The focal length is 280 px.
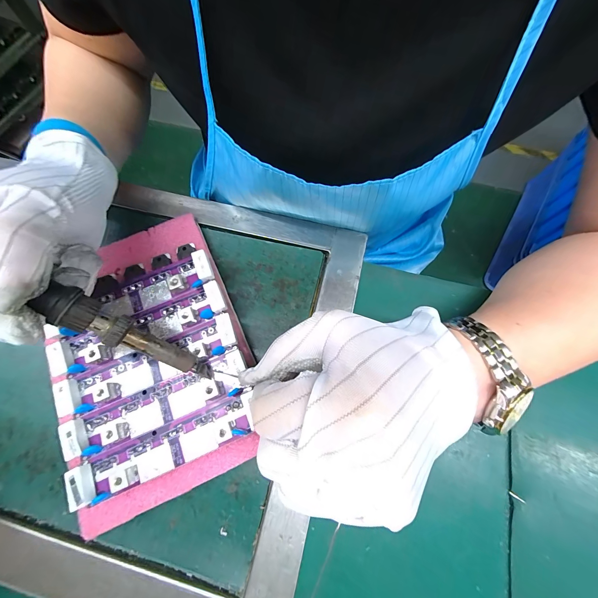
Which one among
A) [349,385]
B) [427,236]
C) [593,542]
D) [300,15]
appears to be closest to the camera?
[349,385]

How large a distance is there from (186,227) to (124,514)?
0.688 ft

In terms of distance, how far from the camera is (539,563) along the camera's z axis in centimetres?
16.8

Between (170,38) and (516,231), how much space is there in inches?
47.37

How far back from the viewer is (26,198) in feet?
0.444

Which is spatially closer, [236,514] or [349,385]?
[349,385]

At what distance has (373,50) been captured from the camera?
0.146m

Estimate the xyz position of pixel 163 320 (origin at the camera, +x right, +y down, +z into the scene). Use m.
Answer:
(-0.101, 0.016, 0.206)

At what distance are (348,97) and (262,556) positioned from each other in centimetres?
28.8

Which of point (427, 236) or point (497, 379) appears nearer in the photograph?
point (497, 379)

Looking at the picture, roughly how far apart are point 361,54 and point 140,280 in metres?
0.206

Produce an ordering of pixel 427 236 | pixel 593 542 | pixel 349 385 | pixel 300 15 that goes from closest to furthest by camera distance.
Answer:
pixel 349 385
pixel 300 15
pixel 593 542
pixel 427 236

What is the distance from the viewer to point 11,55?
3.082 feet

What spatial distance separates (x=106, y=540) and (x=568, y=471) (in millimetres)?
312

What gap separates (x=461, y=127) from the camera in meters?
0.163

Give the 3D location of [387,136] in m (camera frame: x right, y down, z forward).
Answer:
(0.056, -0.104, 0.176)

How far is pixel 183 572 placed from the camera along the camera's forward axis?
7.01 inches

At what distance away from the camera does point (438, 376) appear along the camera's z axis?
12.9cm

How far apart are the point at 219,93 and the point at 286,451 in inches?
8.05

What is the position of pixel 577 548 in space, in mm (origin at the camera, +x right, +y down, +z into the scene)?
(174, 155, 172)

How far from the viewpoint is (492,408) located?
14.0cm

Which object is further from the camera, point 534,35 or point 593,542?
point 593,542

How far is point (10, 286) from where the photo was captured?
124mm
